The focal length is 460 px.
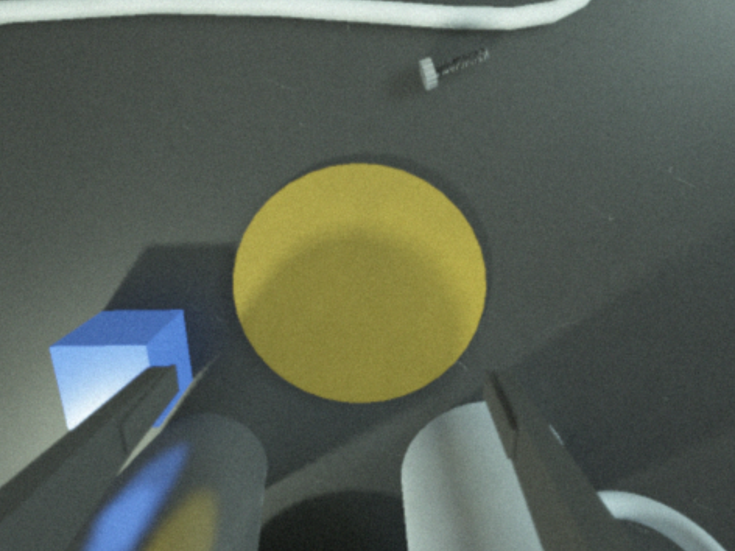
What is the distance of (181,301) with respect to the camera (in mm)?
180

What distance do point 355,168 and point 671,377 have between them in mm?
157

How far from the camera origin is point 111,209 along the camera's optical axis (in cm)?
16.9

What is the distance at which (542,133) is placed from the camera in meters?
0.161

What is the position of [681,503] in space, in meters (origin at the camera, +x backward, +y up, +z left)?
(-0.210, -0.106, -0.145)

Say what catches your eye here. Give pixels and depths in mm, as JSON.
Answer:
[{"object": "cup", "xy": [179, 503], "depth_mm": 142}, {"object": "bolt", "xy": [447, 66], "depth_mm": 149}, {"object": "coaster", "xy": [358, 282], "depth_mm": 173}, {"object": "mug", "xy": [489, 509], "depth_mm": 142}, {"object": "cube", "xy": [117, 357], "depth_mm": 153}]

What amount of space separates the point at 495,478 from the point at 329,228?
10.3 cm

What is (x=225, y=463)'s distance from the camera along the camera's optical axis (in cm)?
16.9

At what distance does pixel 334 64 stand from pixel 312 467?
6.45 inches

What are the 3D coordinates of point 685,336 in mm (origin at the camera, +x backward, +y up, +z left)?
(-185, -25, -130)

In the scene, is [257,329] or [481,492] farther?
[257,329]

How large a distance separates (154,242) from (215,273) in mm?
25

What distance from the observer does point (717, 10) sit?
0.149 m

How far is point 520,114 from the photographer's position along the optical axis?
159 millimetres

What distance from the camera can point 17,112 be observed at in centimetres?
15.9

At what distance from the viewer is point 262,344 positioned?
0.181 metres

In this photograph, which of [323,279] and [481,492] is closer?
[481,492]
